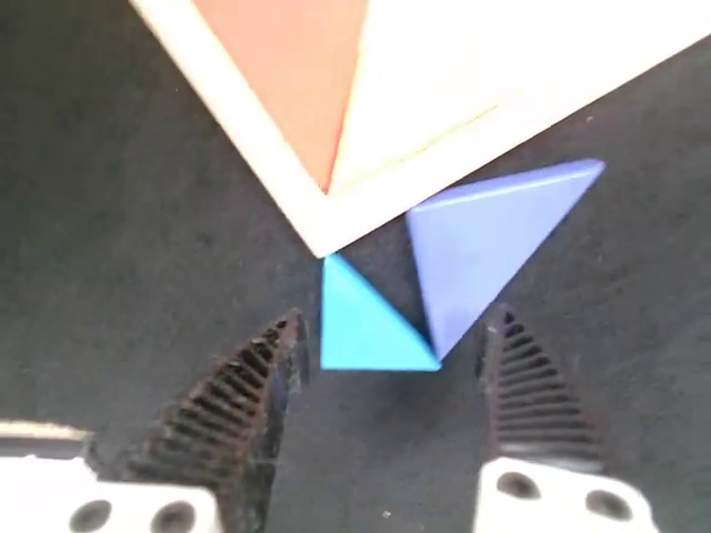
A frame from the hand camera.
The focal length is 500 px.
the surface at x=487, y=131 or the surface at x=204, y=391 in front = surface at x=204, y=391
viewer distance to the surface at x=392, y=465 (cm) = 17.7
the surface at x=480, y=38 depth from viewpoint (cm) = 11.7
